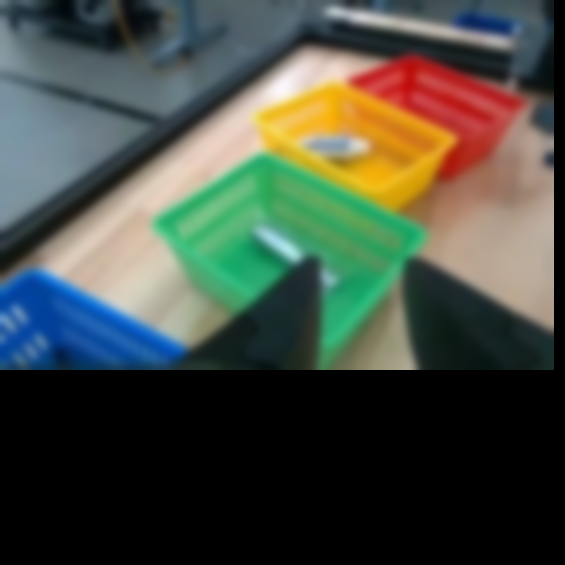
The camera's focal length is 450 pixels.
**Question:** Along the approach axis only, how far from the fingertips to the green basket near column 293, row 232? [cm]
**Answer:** 24.3 centimeters

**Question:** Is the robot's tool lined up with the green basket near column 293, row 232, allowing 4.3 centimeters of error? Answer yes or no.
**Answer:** no

